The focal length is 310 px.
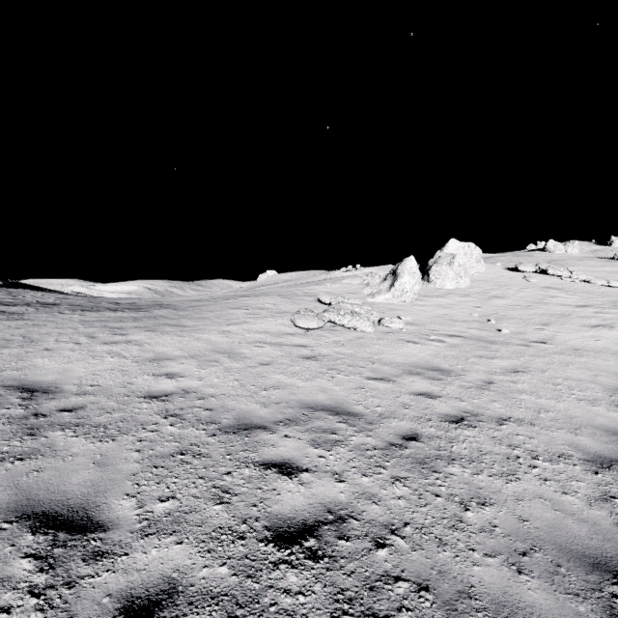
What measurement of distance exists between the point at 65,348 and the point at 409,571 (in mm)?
9588

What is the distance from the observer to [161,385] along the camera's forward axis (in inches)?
260

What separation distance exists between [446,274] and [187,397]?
667 inches

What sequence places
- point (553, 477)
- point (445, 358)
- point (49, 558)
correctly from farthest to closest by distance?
point (445, 358)
point (553, 477)
point (49, 558)

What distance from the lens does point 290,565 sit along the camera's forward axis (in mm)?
2850

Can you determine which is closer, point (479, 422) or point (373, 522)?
point (373, 522)

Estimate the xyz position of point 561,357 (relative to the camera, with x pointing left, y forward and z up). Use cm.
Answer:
(-818, 1001, -158)

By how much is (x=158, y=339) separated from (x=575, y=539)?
395 inches

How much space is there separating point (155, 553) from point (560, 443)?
639 cm

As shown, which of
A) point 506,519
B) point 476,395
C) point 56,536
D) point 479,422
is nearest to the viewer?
point 56,536

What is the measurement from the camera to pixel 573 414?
662 centimetres

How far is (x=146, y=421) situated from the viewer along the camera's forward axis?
16.8 ft

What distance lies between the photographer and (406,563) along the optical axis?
2.96 m

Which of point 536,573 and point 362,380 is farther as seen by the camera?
point 362,380

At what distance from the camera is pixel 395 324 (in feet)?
40.3

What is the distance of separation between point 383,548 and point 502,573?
43.6 inches

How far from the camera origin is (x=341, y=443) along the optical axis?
16.0 feet

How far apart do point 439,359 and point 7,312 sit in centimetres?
1784

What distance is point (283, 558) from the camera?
2.91 m

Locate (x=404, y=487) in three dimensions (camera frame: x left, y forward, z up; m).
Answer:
(-1.24, 4.03, -2.32)

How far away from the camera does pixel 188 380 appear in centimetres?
692

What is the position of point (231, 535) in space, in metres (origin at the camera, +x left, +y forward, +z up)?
(0.78, 3.10, -2.27)
